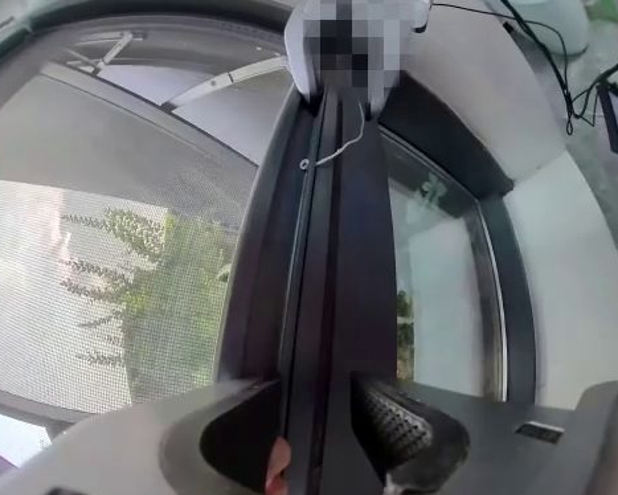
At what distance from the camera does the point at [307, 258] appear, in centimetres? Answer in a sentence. Looking through the camera, the point at [307, 258] is about 11.1 centimetres away.
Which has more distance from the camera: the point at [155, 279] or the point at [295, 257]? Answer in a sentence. Of the point at [295, 257] and the point at [155, 279], the more distant from the viewpoint is the point at [155, 279].
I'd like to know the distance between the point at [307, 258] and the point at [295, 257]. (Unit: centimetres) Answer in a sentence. The Euclidean distance from the point at [307, 258] to the point at [295, 257] measures 0.7 centimetres.
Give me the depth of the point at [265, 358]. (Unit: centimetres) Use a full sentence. The distance between the camera and the point at [265, 358] comes out to 8.9 centimetres.
